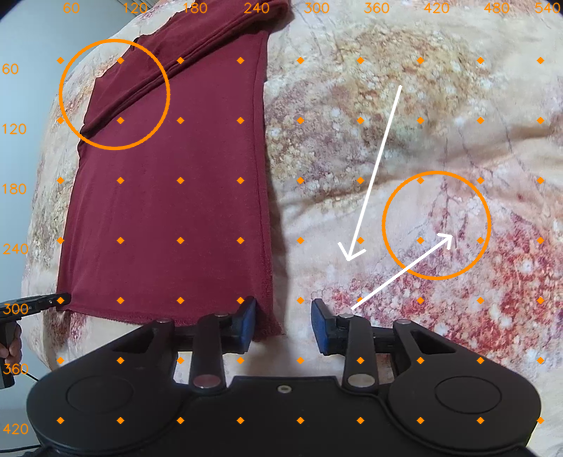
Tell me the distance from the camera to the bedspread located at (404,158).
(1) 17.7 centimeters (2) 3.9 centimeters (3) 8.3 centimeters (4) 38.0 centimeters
1
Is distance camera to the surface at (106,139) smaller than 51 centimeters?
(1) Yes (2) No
1
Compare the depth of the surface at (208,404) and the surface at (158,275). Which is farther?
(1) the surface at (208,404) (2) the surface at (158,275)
2
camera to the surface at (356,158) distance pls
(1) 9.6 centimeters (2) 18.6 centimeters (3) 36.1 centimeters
2
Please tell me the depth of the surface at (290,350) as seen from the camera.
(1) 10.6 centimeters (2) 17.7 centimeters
2
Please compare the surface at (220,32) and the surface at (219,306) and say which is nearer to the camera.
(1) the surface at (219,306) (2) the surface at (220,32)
1
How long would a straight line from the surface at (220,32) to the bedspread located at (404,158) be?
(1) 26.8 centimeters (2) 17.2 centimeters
1
